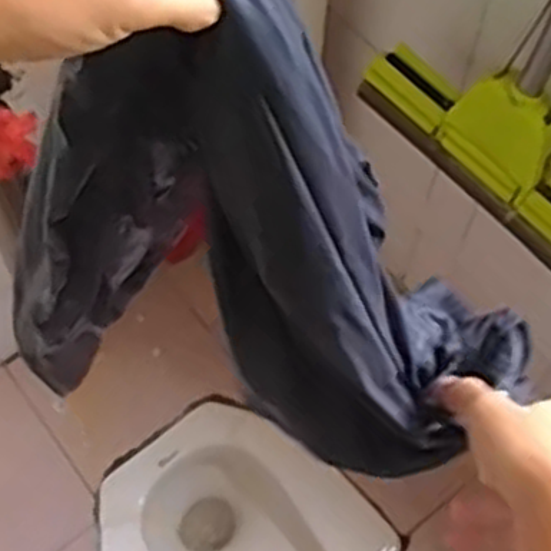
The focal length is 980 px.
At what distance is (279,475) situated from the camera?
1.659 m

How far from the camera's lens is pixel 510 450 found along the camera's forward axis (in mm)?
504

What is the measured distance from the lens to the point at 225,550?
1.669 m

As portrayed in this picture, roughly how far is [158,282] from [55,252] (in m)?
1.066

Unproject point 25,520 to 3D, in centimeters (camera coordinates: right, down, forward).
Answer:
(-38.0, 36.8, 151.7)

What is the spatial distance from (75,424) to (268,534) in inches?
14.28

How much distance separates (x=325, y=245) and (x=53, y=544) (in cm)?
118.6

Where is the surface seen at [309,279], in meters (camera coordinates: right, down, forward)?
(0.016, 0.002, 0.468)

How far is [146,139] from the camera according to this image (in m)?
0.428

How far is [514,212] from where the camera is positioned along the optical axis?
3.355 ft

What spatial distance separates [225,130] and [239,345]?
0.568ft

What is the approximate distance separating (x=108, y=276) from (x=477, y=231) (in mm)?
887

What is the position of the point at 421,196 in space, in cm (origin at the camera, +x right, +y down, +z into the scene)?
(20.8, -11.4, 140.6)

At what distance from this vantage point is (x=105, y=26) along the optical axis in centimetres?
32.5

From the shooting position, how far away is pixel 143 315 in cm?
159.8

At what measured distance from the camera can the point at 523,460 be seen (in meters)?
0.494

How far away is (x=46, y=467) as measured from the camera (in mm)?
1552
